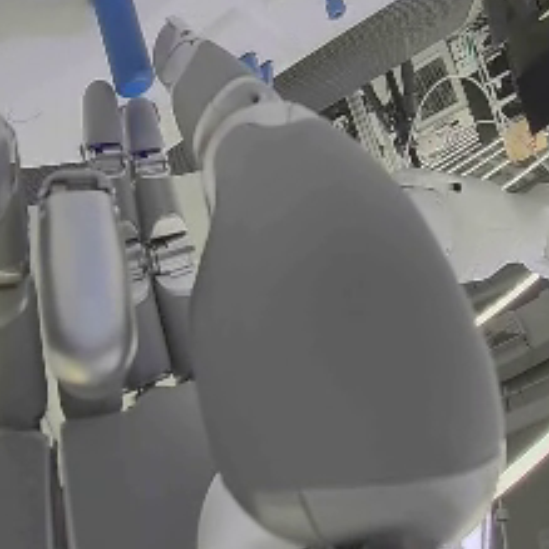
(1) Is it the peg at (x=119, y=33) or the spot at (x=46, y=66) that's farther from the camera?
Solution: The spot at (x=46, y=66).
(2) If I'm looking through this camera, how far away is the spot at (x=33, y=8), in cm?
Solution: 8.9 cm.
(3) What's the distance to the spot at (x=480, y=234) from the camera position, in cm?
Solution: 38.6 cm.
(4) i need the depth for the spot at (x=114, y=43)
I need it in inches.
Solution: 4.0 in.
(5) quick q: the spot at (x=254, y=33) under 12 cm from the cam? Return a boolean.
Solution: False
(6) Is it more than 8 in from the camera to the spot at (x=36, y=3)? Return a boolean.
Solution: False
